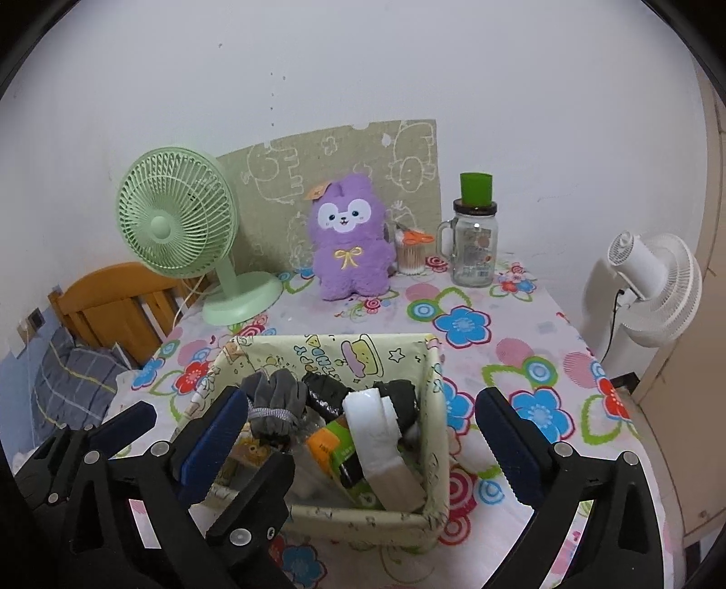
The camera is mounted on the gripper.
In this frame rotated by 180 degrees, is the green desk fan to the right or left of the green lid?
Answer:
right
Suppose you set the green lid and the purple plush one over the other. Which one could fully conceal the other beneath it, the purple plush or the green lid?
Answer:
the purple plush
If the green desk fan and the purple plush swapped places, would the green desk fan end up closer to the camera than it is now?
Answer:
no
A vertical line sweeps across the photo from left to right. Which does it reach last, the purple plush or the green lid?
Answer:
the green lid
If the goal is to get the green desk fan farther from the photo's vertical midline, should I tap its left or right side?
Answer:
right
Relative to the green desk fan, does the purple plush belong to the background or the foreground of the shot?
Answer:
the background
